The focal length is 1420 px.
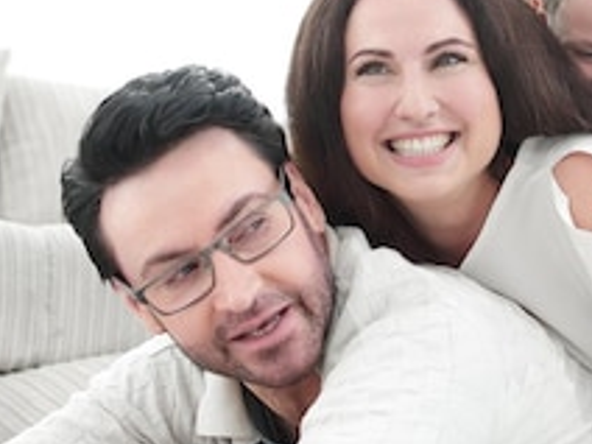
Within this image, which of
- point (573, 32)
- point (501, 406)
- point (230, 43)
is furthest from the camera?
point (230, 43)

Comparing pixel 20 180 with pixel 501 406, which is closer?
pixel 501 406

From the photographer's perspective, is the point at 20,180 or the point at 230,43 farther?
the point at 230,43

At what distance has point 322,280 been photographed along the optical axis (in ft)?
4.44

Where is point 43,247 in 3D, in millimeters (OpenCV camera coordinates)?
(-503, 52, 2990)

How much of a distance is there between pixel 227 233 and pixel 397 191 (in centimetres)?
20

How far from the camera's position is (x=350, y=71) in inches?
56.9

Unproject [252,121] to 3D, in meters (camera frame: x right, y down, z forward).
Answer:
(-0.04, -0.10, 1.39)

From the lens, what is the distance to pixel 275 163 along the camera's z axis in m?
1.40

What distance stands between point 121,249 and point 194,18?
359cm

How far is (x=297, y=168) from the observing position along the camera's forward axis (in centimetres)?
150

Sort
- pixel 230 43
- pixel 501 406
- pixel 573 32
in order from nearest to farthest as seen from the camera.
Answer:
pixel 501 406, pixel 573 32, pixel 230 43

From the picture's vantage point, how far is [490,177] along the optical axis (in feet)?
4.86

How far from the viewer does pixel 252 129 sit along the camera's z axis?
1.39 meters

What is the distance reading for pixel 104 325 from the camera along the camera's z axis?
305 centimetres

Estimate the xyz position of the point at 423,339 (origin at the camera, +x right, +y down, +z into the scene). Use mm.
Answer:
(107, 99, 1192)

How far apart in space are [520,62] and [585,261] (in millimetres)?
236

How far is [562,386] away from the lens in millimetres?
1323

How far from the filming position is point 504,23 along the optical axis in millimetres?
1425

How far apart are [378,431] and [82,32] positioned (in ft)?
12.2

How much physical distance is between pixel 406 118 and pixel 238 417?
352mm

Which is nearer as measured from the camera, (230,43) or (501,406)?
(501,406)

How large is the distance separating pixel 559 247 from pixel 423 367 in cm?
25
